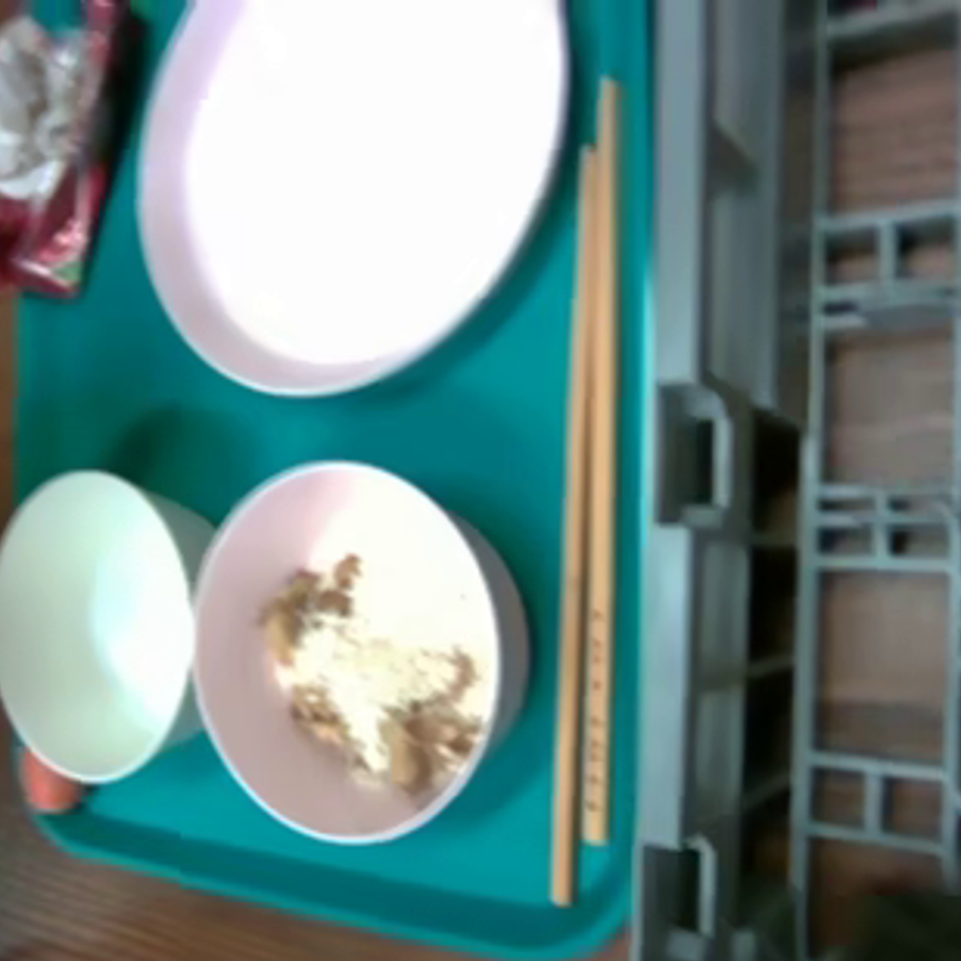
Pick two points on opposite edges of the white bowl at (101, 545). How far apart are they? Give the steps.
Physical span ≈ 12.0 cm
Edges: (85, 782), (105, 474)
Apparent span = √((105 - 85)² + (782 - 474)²) = 309 px
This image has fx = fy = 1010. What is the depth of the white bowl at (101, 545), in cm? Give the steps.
Depth = focal length × physical span / apparent span = 1010 × 12.0 / 309 = 39.2 cm
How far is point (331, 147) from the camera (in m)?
0.379
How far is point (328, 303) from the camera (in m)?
0.379
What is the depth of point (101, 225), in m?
0.457
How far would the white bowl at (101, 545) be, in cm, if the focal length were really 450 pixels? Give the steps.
Depth = focal length × physical span / apparent span = 450 × 12.0 / 309 = 17.5 cm
